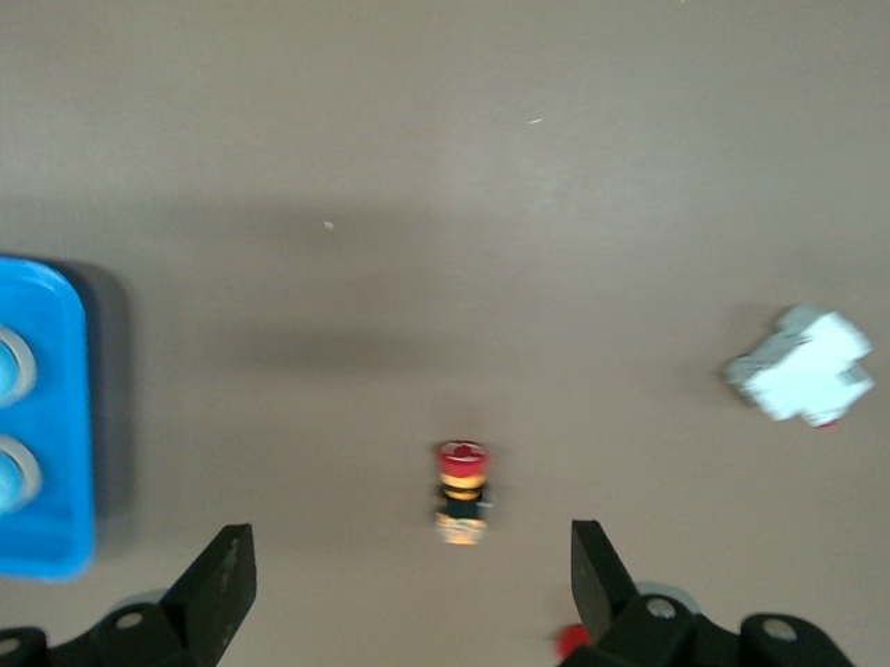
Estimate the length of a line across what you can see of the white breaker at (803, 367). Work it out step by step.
Real size ≈ 7.5 cm
Opposite edges: (772, 334), (845, 411)
Apparent size = √((845 − 772)² + (411 − 334)²) = 106 px
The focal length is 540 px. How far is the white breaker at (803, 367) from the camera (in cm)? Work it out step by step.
Distance from the camera = focal length × real size / apparent size = 540 × 7.5 / 106 = 38.2 cm
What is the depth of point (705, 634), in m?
0.102
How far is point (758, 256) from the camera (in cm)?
40.3
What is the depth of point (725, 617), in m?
0.478
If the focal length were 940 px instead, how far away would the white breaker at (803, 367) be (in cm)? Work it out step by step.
Distance from the camera = focal length × real size / apparent size = 940 × 7.5 / 106 = 66.5 cm
